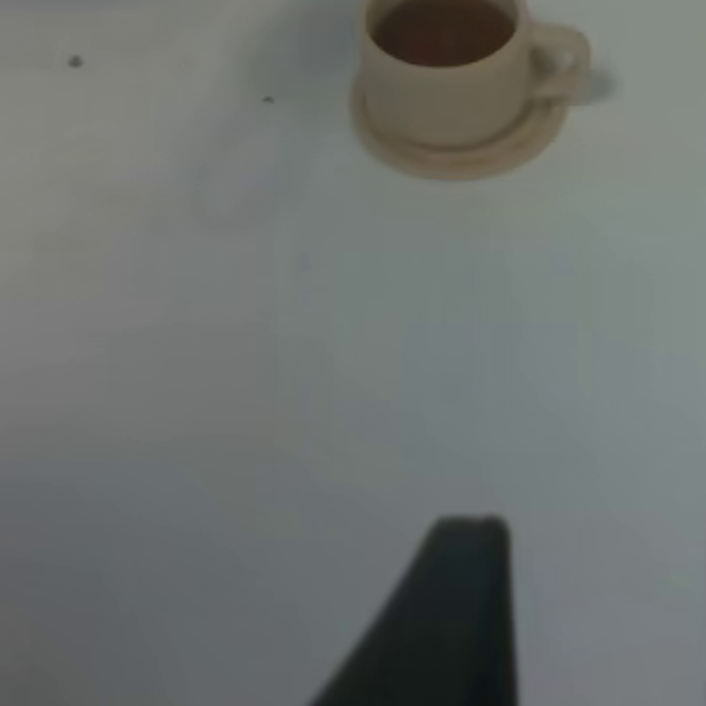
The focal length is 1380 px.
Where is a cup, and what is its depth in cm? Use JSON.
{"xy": [461, 106], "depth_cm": 43.9}
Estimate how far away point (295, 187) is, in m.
0.457
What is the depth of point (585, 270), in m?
0.434
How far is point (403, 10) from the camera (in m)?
0.457
